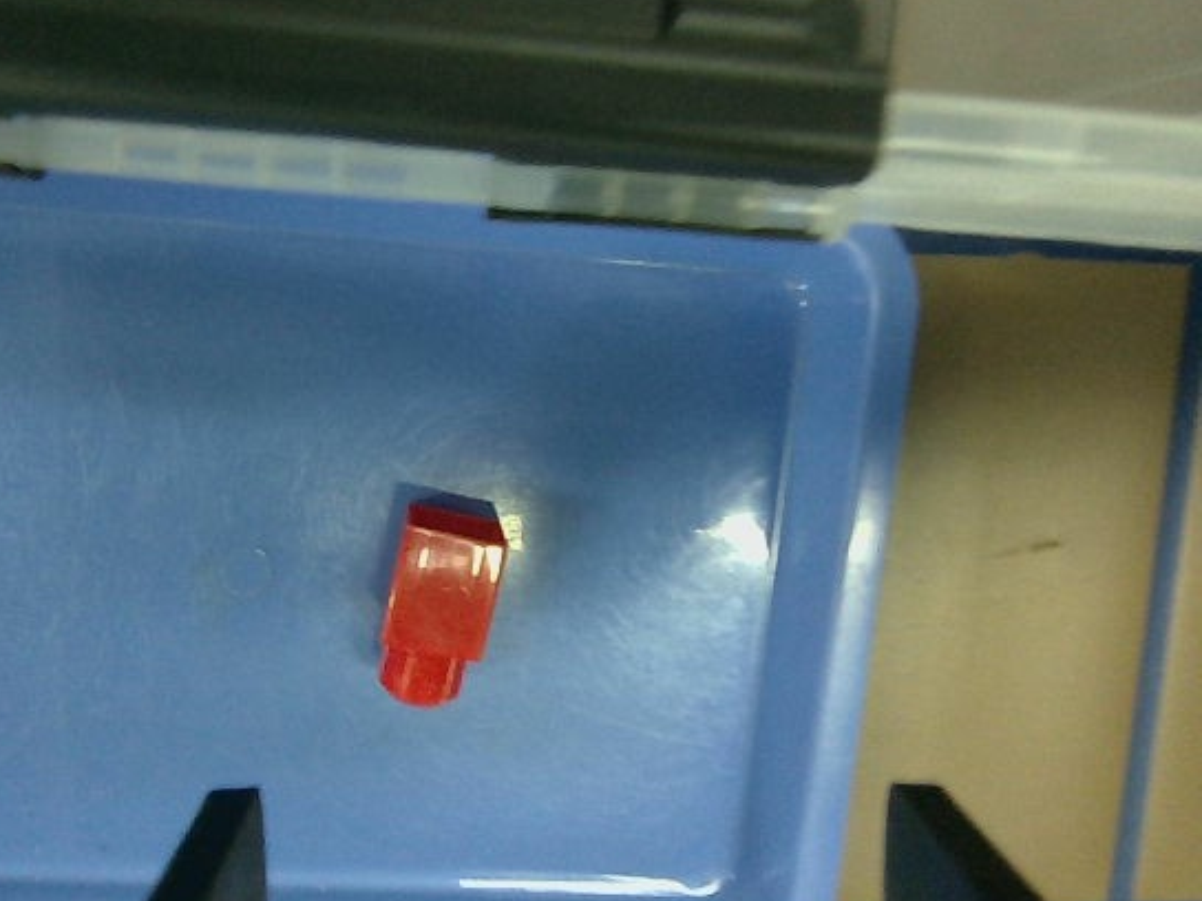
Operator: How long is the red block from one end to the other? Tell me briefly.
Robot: Around 0.064 meters, longest side.
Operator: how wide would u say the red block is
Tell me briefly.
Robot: Maybe 0.033 meters.
